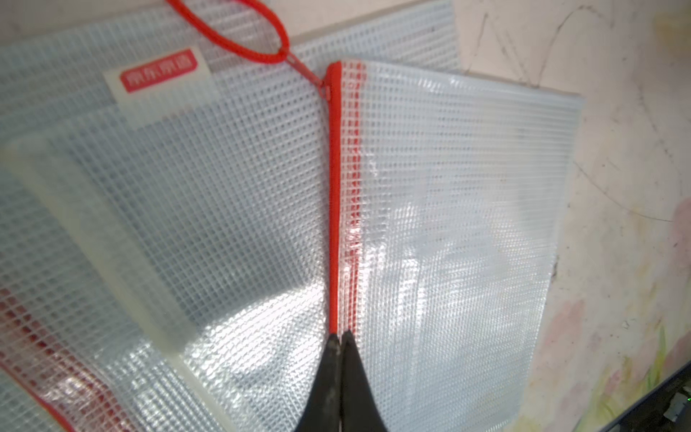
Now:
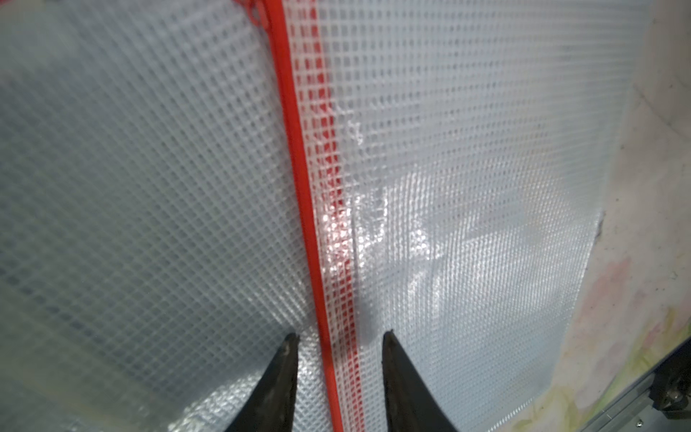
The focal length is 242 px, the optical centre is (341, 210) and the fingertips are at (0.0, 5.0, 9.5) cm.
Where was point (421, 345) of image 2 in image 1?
[406, 344]
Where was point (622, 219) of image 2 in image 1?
[573, 265]
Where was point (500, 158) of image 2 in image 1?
[472, 200]
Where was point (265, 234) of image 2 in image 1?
[302, 230]
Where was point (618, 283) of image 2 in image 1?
[575, 323]
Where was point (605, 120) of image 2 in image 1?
[552, 183]
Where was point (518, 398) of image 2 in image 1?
[487, 419]
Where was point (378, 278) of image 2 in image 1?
[376, 279]
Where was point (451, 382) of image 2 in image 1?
[428, 387]
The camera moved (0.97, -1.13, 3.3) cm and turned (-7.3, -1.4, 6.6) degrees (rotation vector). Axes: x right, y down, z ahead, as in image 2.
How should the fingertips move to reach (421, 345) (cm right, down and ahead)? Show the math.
In image 1: (406, 344)
Lens distortion: small
Corrected for the turn = (406, 344) rotated by (7.3, 1.4, -6.6) degrees = (421, 299)
Disparity in y = 299 - 345 = -46 px
Pixels from centre = 299 - 210 = 89 px
Depth = (focal length * move down - pixels from centre * move ahead) / disparity = (242 * (-1.13) - 89 * 3.3) / (-46) = (-273.46 - 293.7) / (-46) = -567.16 / (-46) = 12.3 cm
Right of the camera ≈ 4.1 cm
Down from the camera ≈ 6.4 cm
Offset = (right, down, depth) - fingertips = (4.1, 6.4, 12.3) - (0.0, 5.0, 9.5) = (4.1, 1.4, 2.8) cm
Would the fingertips close on that exact spot? no
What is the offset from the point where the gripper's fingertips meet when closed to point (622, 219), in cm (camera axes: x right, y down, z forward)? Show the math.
In image 1: (573, 265)
Lens distortion: small
Corrected for the turn = (573, 265) rotated by (7.3, 1.4, -6.6) degrees = (584, 207)
Disparity in x = 584 - 622 = -38 px
Pixels from centre = 584 - 341 = 243 px
Depth = (focal length * move right - pixels from centre * move ahead) / disparity = (242 * 0.97 - 243 * 3.3) / (-38) = (234.74 - 801.9) / (-38) = -567.16 / (-38) = 14.9 cm
Right of the camera = (x - centre x) * depth / focal length = (622 - 341) * 14.9 / 242 = 17.3 cm
Down from the camera = (y - centre y) * depth / focal length = (219 - 210) * 14.9 / 242 = 0.6 cm
Offset = (right, down, depth) - fingertips = (17.3, 0.6, 14.9) - (0.0, 5.0, 9.5) = (17.3, -4.4, 5.4) cm
Would the fingertips close on that exact spot? no
